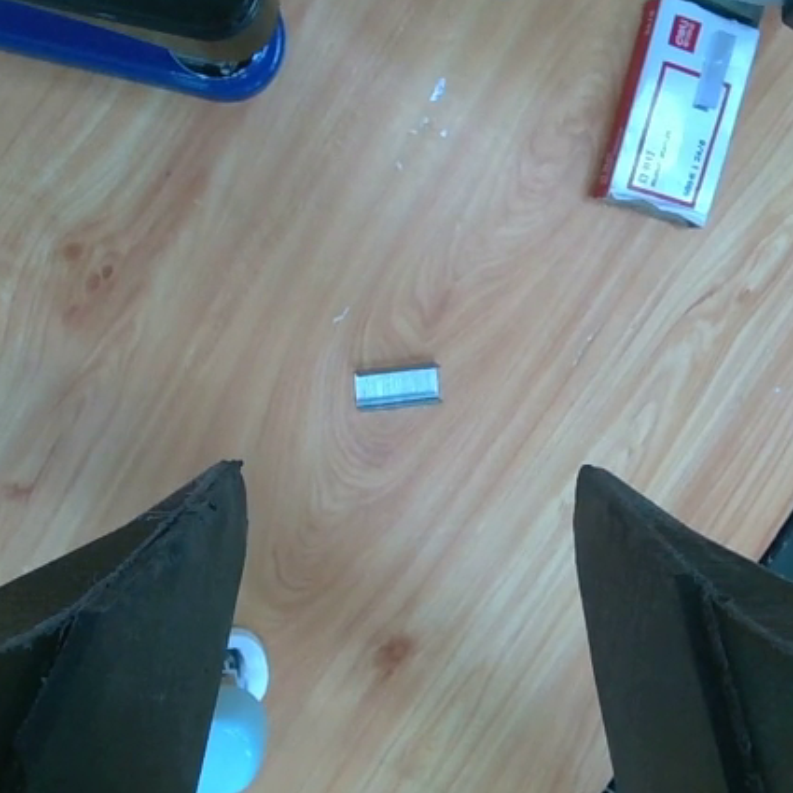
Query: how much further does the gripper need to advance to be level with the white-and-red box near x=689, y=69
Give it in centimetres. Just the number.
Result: 16.9
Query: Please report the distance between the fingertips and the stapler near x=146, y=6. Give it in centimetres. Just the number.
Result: 12.6
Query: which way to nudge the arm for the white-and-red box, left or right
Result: right
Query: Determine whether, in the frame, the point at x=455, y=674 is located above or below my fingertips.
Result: below
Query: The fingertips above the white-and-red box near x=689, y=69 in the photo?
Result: no
